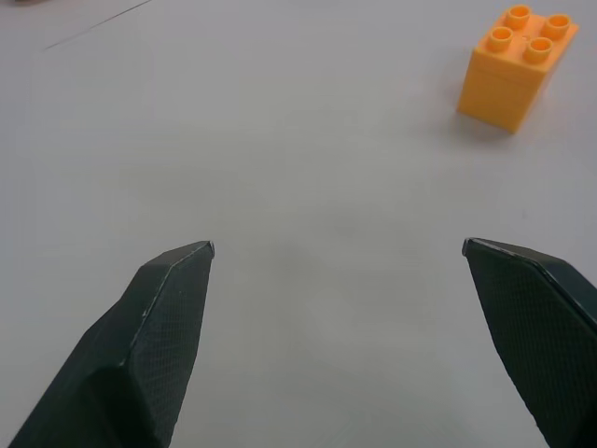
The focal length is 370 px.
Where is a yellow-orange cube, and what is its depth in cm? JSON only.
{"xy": [518, 68], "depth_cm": 15.3}
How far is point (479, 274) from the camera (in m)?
0.094
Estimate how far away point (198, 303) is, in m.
0.088
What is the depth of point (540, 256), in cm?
7.7
